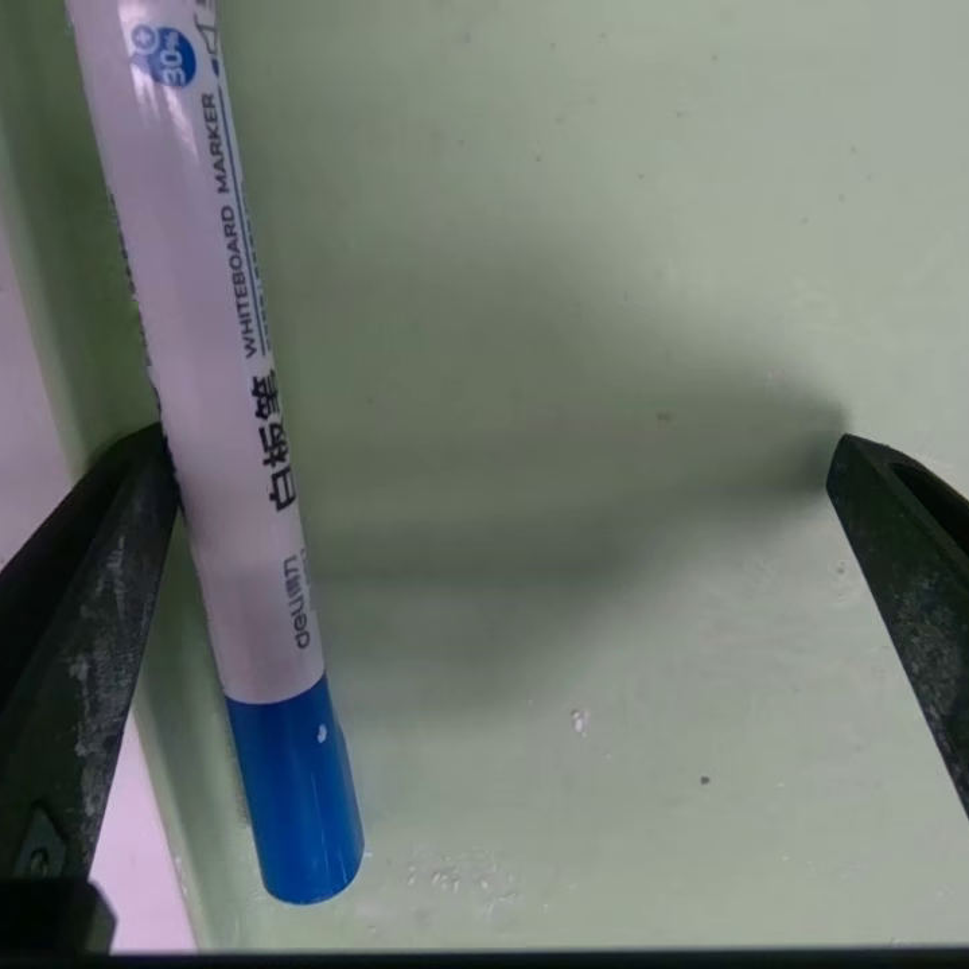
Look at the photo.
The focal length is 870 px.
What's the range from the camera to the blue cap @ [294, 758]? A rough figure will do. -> 5 inches or so.
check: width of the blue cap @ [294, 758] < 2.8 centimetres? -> Yes.
